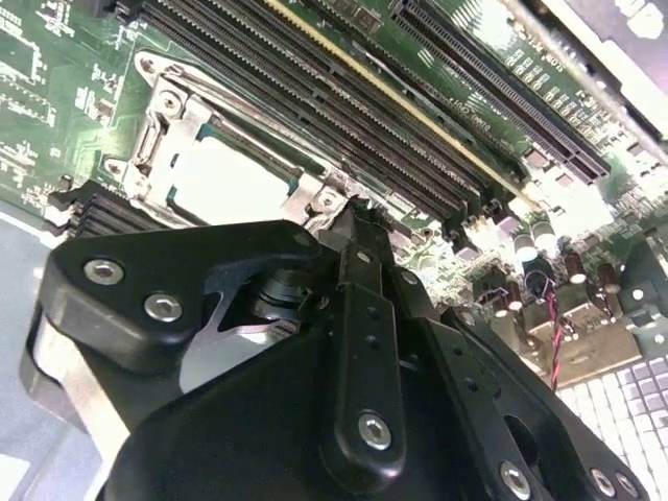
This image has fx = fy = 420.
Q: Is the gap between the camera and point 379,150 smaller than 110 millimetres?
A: no
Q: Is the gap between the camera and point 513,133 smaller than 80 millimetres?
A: no
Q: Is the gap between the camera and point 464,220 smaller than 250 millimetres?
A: yes
